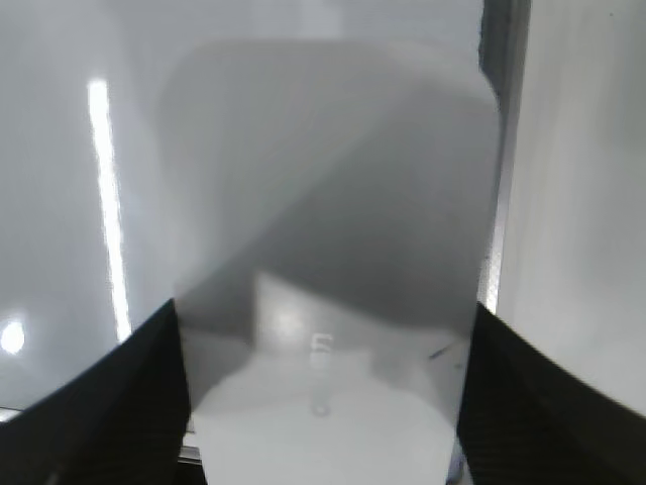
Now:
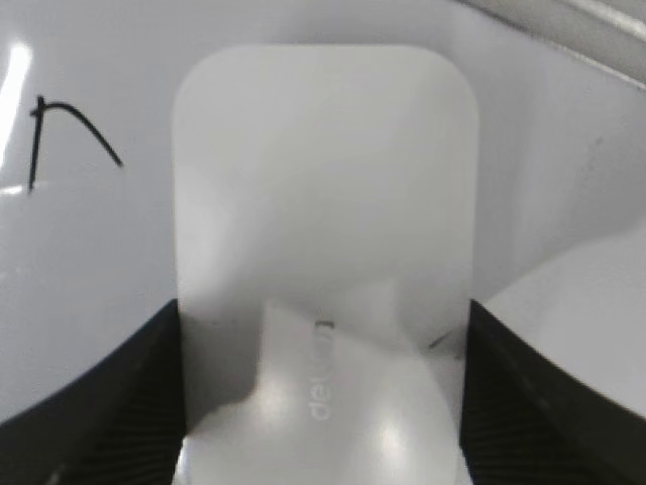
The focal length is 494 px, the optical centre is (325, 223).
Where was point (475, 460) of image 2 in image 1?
on the gripper
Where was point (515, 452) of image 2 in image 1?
on the gripper
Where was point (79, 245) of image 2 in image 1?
out of view
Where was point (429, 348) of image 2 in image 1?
moved
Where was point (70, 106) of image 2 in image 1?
out of view
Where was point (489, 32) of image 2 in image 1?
out of view
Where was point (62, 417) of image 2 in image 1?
on the gripper
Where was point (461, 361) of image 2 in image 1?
on the gripper
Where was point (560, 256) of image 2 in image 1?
out of view
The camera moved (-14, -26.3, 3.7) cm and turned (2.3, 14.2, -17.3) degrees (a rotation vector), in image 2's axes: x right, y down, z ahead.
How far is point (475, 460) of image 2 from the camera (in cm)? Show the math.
Same point in image 1: it moves with the camera, so can't triangulate
Depth ≈ 9.9 cm
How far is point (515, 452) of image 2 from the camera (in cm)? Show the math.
Same point in image 1: it moves with the camera, so can't triangulate
Depth ≈ 8.0 cm
